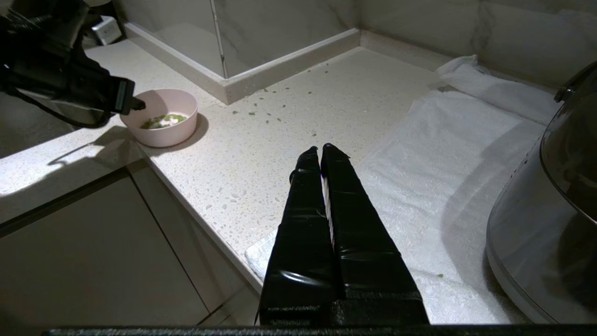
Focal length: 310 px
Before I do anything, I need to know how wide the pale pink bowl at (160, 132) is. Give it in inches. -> 4.6 inches
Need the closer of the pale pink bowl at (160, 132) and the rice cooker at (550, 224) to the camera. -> the rice cooker
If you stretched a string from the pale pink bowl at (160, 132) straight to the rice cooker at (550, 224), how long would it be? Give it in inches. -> I'd say 18.6 inches.
